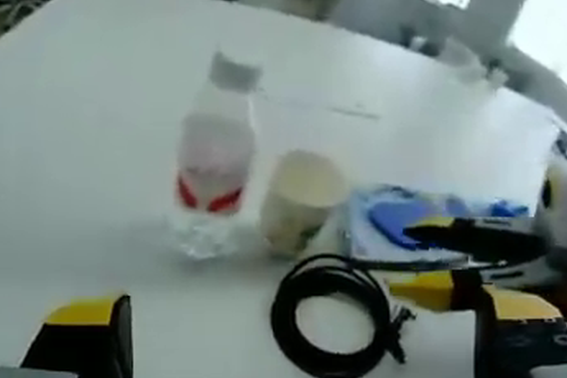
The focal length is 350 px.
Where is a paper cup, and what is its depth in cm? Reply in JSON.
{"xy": [301, 202], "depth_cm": 26.4}
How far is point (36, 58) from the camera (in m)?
0.44
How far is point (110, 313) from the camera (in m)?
0.09
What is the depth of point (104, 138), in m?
0.36
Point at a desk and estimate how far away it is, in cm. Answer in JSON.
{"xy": [46, 171], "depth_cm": 29.0}
